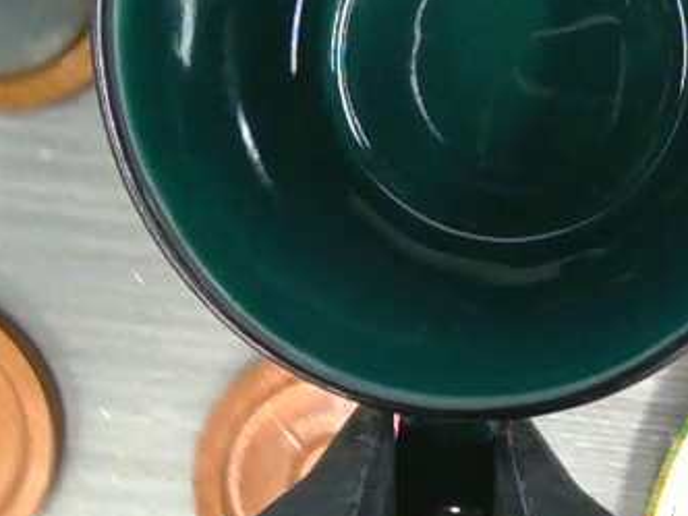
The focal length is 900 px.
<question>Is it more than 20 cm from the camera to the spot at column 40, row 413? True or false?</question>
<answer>true</answer>
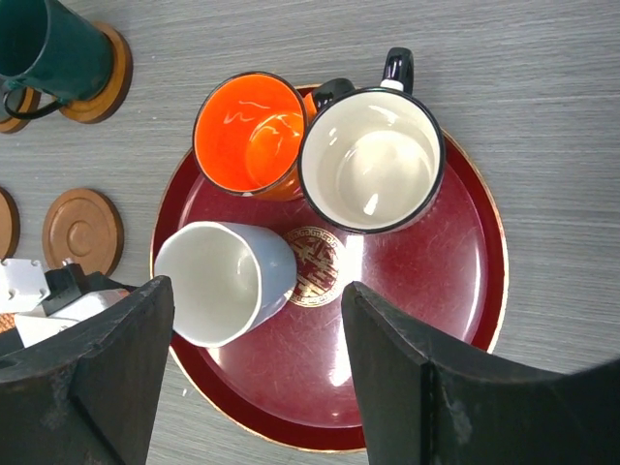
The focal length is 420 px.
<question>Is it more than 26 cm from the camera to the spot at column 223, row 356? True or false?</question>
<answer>true</answer>
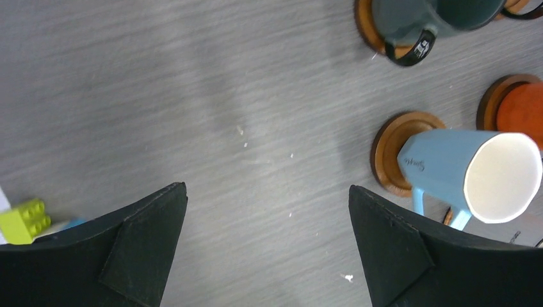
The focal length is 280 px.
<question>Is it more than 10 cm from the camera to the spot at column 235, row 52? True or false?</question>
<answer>true</answer>
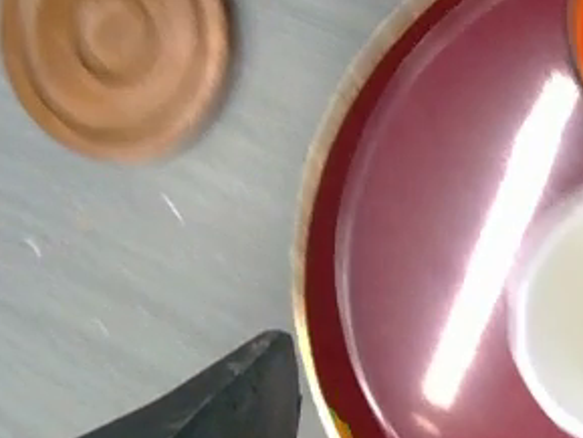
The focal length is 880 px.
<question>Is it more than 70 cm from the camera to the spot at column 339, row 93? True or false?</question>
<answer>false</answer>
